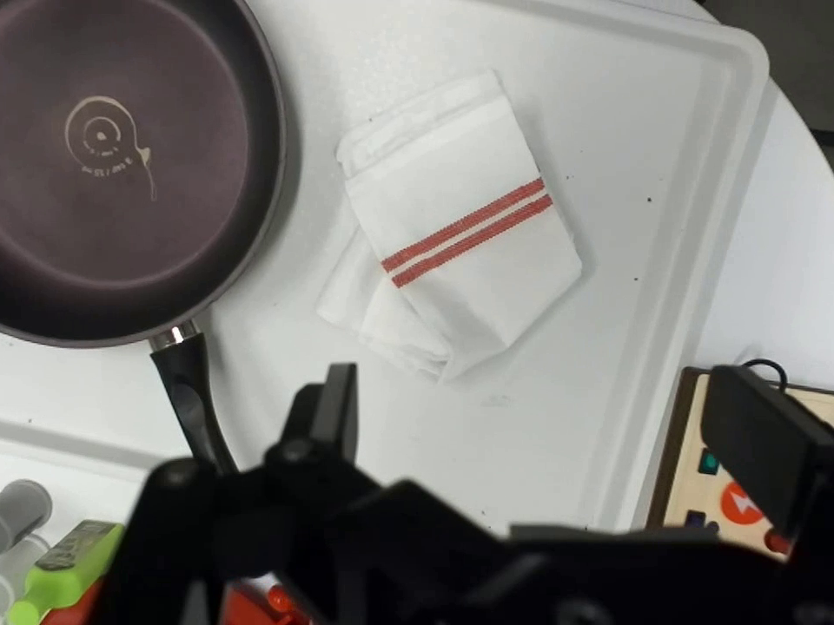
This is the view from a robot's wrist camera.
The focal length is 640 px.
Left/right direction to push the wooden button board @ (703,500) to the red-striped tea towel @ (460,263): left.
the on-screen vertical direction for getting the red-striped tea towel @ (460,263) to the wooden button board @ (703,500) is down
